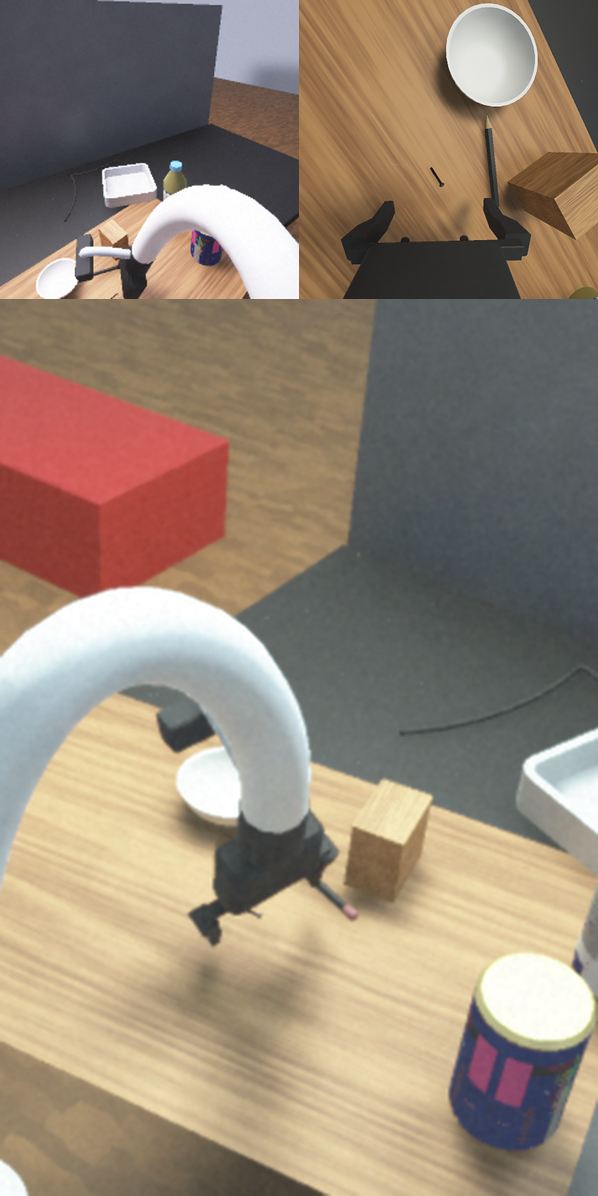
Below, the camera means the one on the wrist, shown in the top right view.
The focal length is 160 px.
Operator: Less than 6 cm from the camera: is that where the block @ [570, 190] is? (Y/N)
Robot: N
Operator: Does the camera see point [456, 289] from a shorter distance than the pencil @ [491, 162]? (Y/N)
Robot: Y
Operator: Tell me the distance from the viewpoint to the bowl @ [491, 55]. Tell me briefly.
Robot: Estimated at 17.1 cm.
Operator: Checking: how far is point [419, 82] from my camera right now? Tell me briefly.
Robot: 15.9 cm, roughly.
